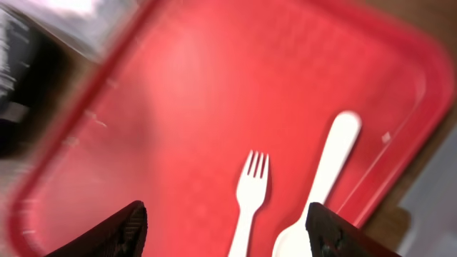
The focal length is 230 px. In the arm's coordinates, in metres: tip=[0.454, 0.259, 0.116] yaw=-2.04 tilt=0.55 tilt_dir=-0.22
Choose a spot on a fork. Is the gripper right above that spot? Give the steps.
Fork: at (251, 189)
Spot straight below the gripper: (246, 179)
Error right in the picture ≈ 0.005 m
Error up in the picture ≈ -0.008 m
Picture right, in the arm's axes = (cos(yaw), sin(yaw)) = (cos(-2.04), sin(-2.04)) = (-0.452, -0.892)
Picture up, in the arm's axes = (-sin(yaw), cos(yaw)) = (0.892, -0.452)
Move = error right × picture right + error up × picture up = 0.005 × (-0.452, -0.892) + (-0.008) × (0.892, -0.452) = (-0.009, -0.001) m
Goal = tip + move = (0.454, 0.259) + (-0.009, -0.001) = (0.445, 0.258) m
Length of the move = √((-0.009)² + (-0.001)²) = 0.009 m
Lined up (within 0.02 m)? 0.009 < 0.02, so yes
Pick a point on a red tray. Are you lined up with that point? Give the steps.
Red tray: at (230, 77)
Spot straight below the gripper: (246, 179)
Error right in the picture ≈ -0.016 m
Error up in the picture ≈ 0.100 m
Picture right, in the arm's axes = (cos(yaw), sin(yaw)) = (cos(-2.04), sin(-2.04)) = (-0.452, -0.892)
Picture up, in the arm's axes = (-sin(yaw), cos(yaw)) = (0.892, -0.452)
Move = error right × picture right + error up × picture up = -0.016 × (-0.452, -0.892) + 0.100 × (0.892, -0.452) = (0.096, -0.031) m
Goal = tip + move = (0.454, 0.259) + (0.096, -0.031) = (0.550, 0.228) m
Length of the move = √(0.096² + (-0.031)²) = 0.101 m
Lined up (within 0.02 m)? 0.101 ≥ 0.02, so no
